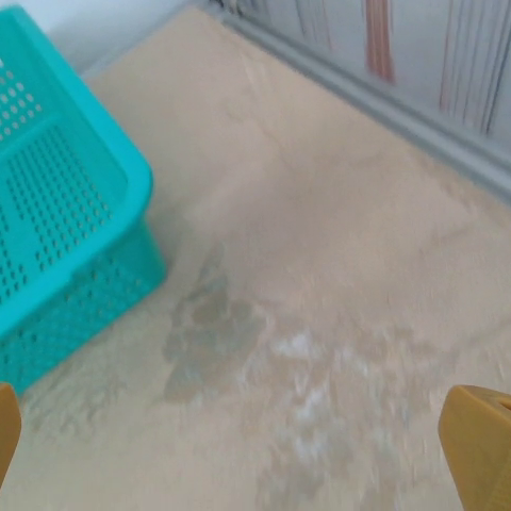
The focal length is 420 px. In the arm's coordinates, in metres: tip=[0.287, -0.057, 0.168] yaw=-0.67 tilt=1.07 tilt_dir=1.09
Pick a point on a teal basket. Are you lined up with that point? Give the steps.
Teal basket: at (20, 244)
Going straight down, the gripper lands at: (328, 469)
Offset right in the image ≈ -0.252 m
Offset up in the image ≈ 0.188 m
Image right, in the arm's axes = (cos(yaw), sin(yaw)) = (cos(-0.67), sin(-0.67)) = (0.784, -0.621)
Image up, in the arm's axes = (-sin(yaw), cos(yaw)) = (0.621, 0.784)
Move = offset right × image right + offset up × image up = -0.252 × (0.784, -0.621) + 0.188 × (0.621, 0.784) = (-0.081, 0.304) m
Goal = tip + move = (0.287, -0.057) + (-0.081, 0.304) = (0.206, 0.247) m
Length of the move = √((-0.081)² + 0.304²) = 0.315 m
Lined up (within 0.02 m)? 0.315 ≥ 0.02, so no
